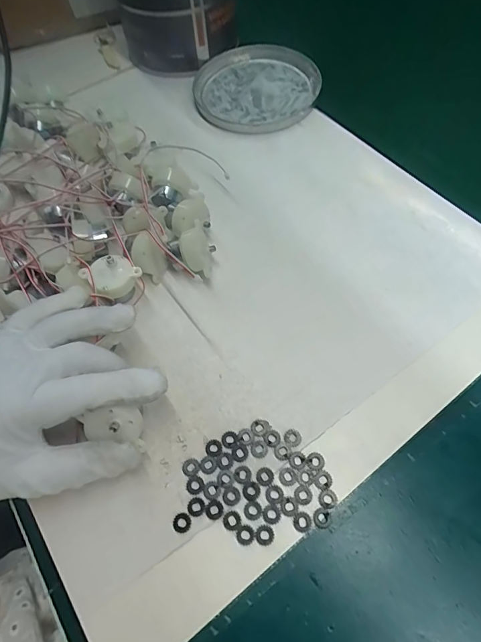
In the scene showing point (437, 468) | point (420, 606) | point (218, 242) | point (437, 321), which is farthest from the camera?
point (218, 242)

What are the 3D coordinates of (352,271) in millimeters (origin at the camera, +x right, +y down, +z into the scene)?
(88, -39, 309)

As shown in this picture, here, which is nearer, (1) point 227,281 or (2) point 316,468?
(2) point 316,468

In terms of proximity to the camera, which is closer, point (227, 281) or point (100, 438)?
point (100, 438)

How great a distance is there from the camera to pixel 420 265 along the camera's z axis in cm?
30.9

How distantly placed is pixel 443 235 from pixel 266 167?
0.161 m

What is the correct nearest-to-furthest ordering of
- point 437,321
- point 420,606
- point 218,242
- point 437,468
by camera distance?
point 420,606
point 437,468
point 437,321
point 218,242

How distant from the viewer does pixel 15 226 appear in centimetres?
28.4

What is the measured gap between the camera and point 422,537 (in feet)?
0.726

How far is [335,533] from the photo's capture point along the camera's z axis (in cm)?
22.4

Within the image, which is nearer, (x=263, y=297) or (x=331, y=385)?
(x=331, y=385)

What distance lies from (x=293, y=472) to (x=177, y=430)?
3.01 inches

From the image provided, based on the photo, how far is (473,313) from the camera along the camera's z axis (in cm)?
28.6

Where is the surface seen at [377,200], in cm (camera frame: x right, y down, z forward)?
(11.6, -10.2, 33.4)

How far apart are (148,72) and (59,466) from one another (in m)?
0.410

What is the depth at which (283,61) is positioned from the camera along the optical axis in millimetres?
434

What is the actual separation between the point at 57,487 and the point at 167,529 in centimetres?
6.6

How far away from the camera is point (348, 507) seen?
0.230m

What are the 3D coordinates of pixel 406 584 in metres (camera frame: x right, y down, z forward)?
(0.088, 0.140, 0.212)

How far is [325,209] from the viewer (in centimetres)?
32.9

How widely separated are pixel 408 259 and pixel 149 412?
22.8 cm

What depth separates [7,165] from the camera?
34.2cm

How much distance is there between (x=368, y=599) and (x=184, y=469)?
0.120m
